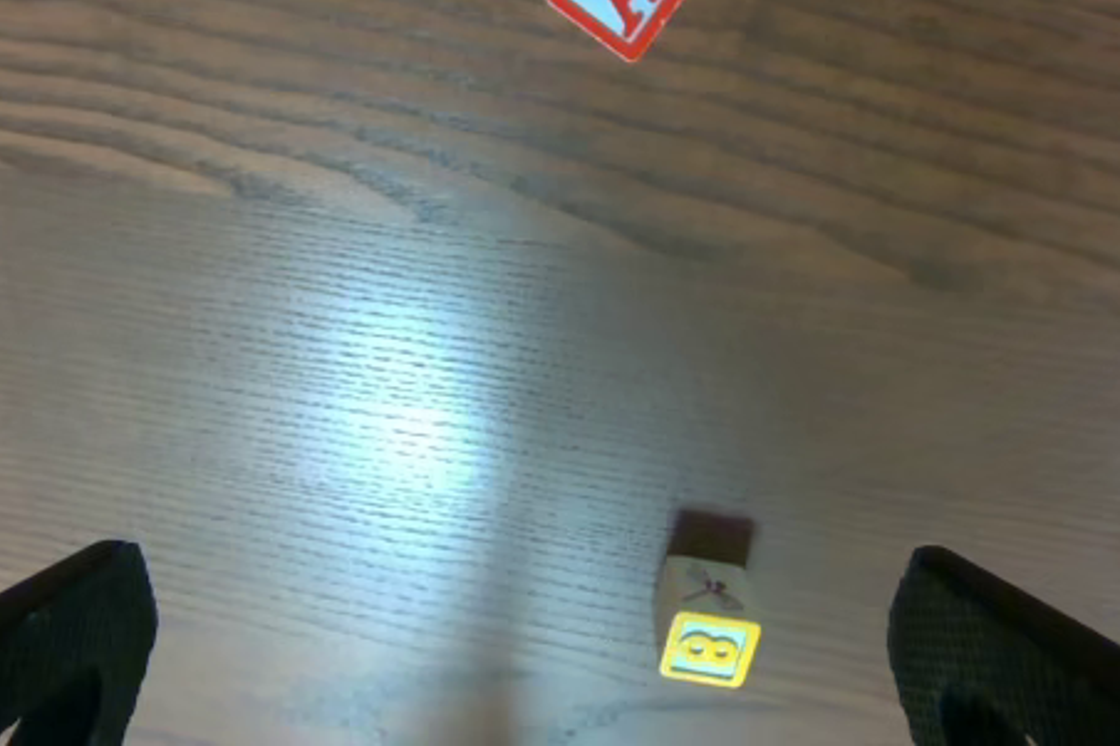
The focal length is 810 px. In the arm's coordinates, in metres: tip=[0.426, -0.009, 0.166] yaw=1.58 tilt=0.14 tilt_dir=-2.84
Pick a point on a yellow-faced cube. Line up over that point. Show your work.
Yellow-faced cube: pixel (709, 628)
Where the gripper would land: (533, 233)
Offset right in the image ≈ 0.062 m
Offset up in the image ≈ -0.130 m
Image right, in the arm's axes = (cos(yaw), sin(yaw)) = (cos(1.58), sin(1.58)) = (-0.009, 1.000)
Image up, in the arm's axes = (-sin(yaw), cos(yaw)) = (-1.000, -0.009)
Move = offset right * image right + offset up * image up = 0.062 * (-0.009, 1.000) + (-0.130) * (-1.000, -0.009) = (0.129, 0.063) m
Goal = tip + move = (0.426, -0.009) + (0.129, 0.063) = (0.555, 0.054) m
Distance to move = sqrt(0.129^2 + 0.063^2) = 0.144 m
Lined up to begin with (within 0.02 m)? 0.144 >= 0.02, so no
